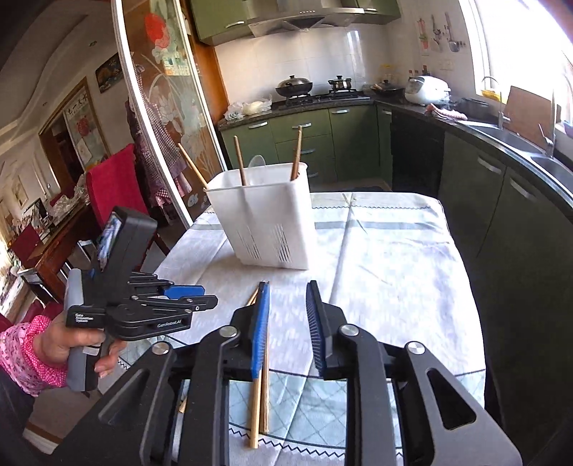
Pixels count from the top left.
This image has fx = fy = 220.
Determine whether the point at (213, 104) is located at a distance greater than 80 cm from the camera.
yes

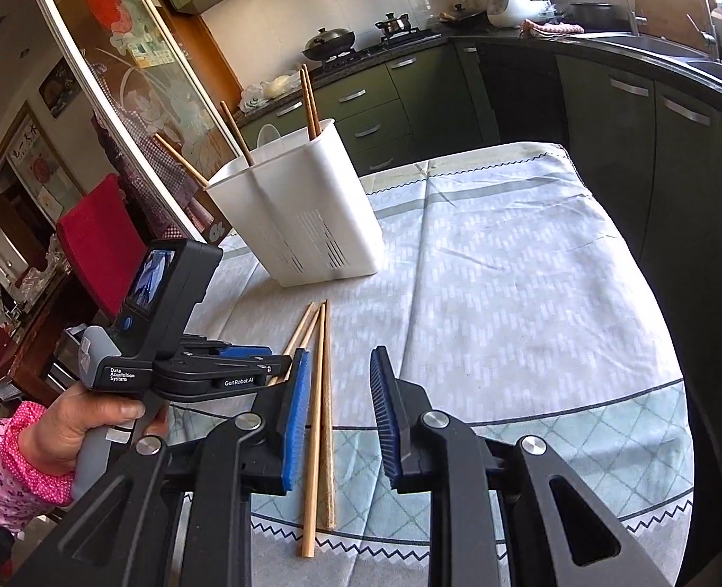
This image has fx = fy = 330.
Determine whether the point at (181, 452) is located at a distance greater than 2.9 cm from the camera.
yes

